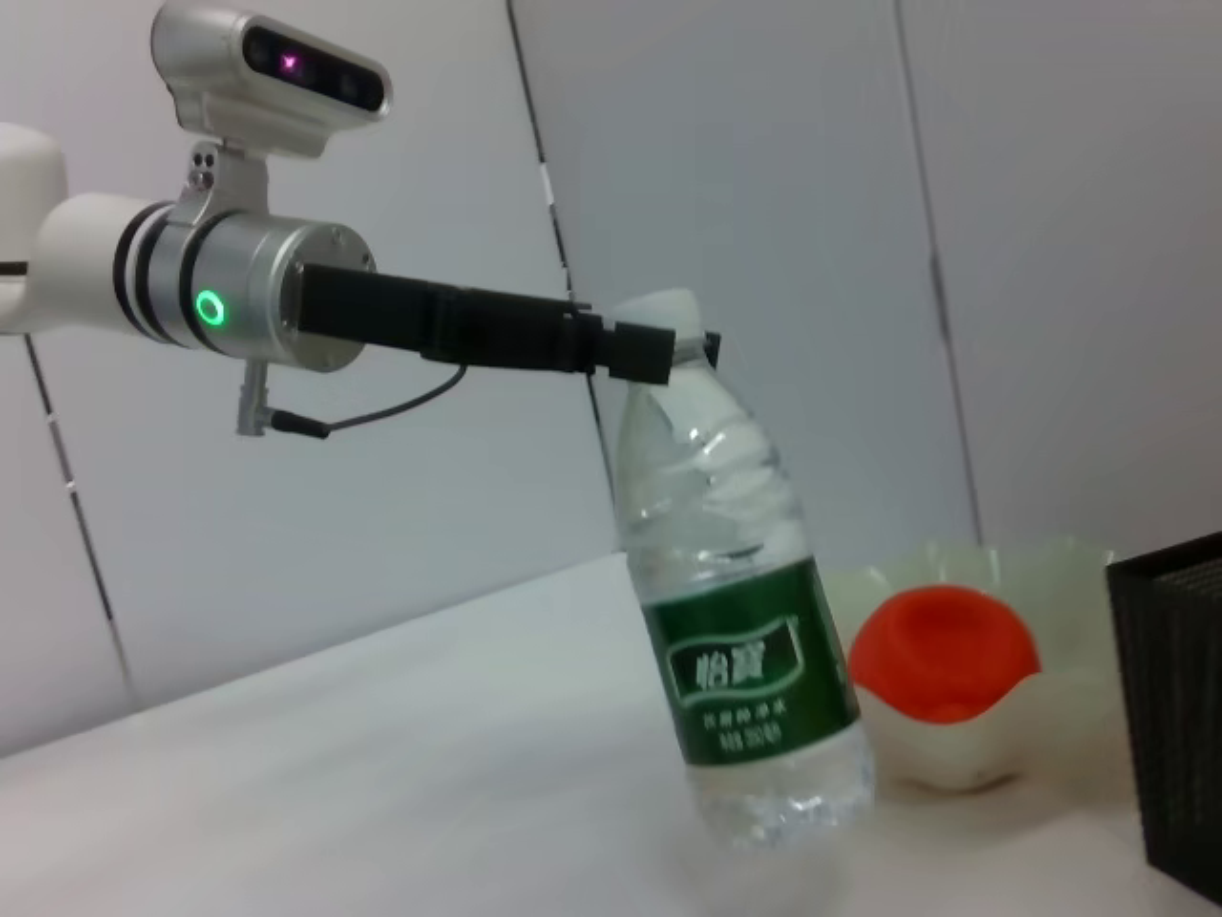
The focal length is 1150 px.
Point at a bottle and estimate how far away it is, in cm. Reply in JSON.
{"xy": [766, 717], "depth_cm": 36.4}
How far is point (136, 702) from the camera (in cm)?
85.5
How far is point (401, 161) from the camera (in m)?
0.890
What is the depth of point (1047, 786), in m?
0.468
